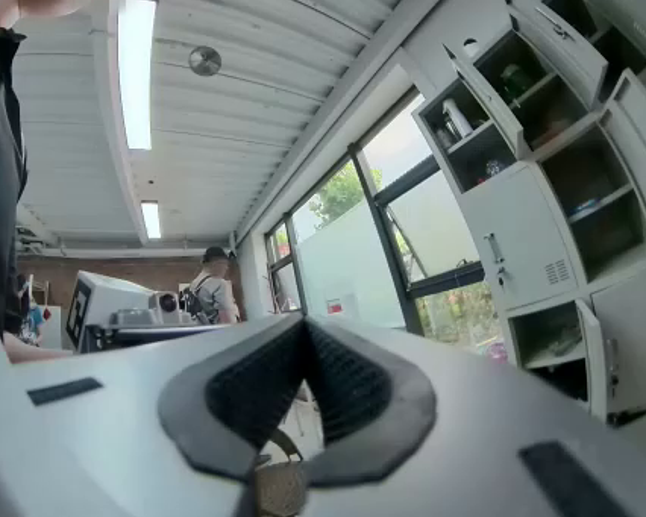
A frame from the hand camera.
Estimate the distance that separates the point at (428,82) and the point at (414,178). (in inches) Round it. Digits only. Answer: 29
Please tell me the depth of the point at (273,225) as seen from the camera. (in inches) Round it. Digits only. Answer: 159
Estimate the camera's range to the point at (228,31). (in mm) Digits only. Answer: 997
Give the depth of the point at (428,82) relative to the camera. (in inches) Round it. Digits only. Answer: 46
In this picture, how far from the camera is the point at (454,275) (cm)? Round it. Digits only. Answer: 160
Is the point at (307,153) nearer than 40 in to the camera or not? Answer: nope
